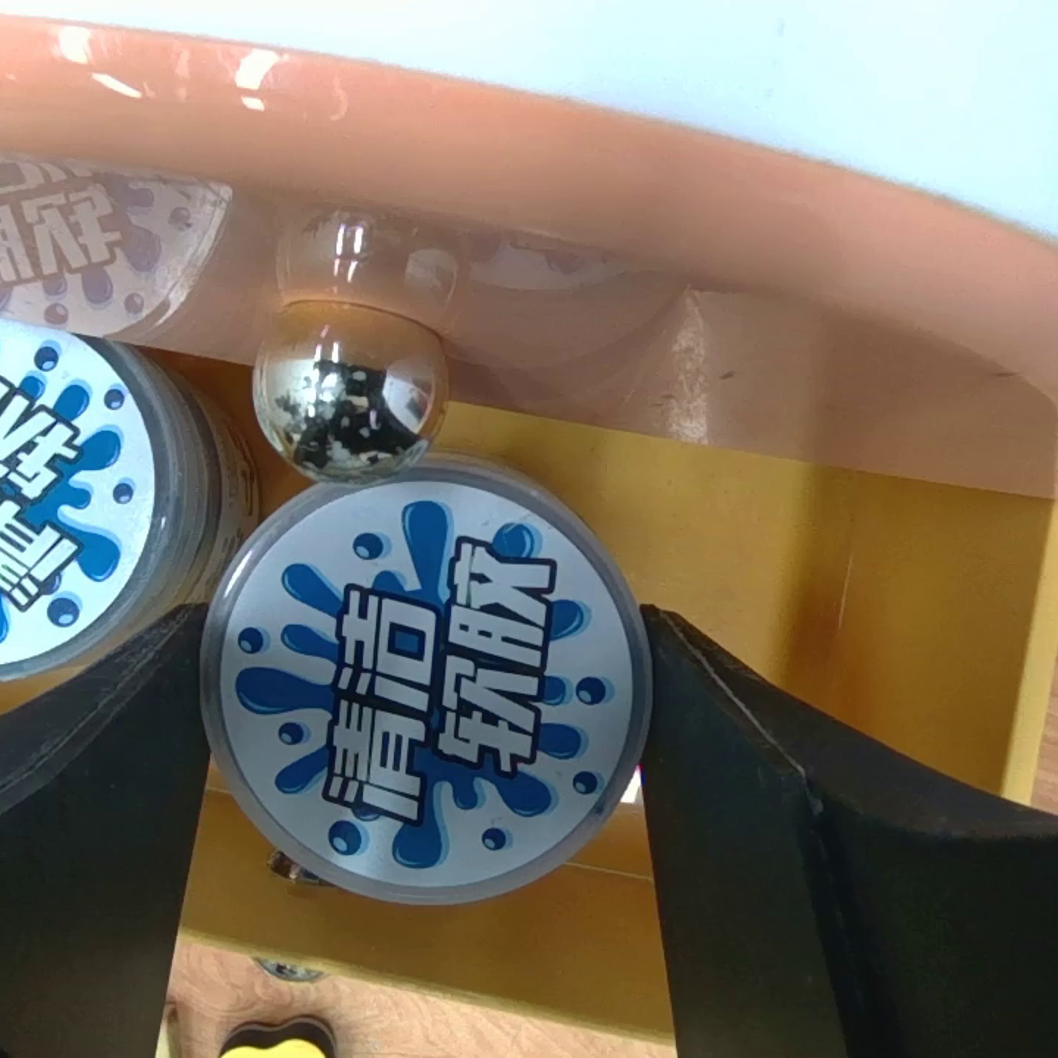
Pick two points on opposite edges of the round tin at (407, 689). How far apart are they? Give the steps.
Real size ~ 6.2 cm
Edge pixels: (211, 740), (642, 630)
Size in the image = sqrt((642 - 211)**2 + (740 - 630)**2) = 445 px
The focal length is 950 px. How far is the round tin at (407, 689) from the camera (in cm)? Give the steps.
Depth = focal length * real size / size in the image = 950 * 6.2 / 445 = 13.2 cm
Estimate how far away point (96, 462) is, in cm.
15.1
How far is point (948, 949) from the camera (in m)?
0.055
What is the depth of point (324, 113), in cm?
6.9
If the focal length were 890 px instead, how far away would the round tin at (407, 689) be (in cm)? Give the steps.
Depth = focal length * real size / size in the image = 890 * 6.2 / 445 = 12.4 cm
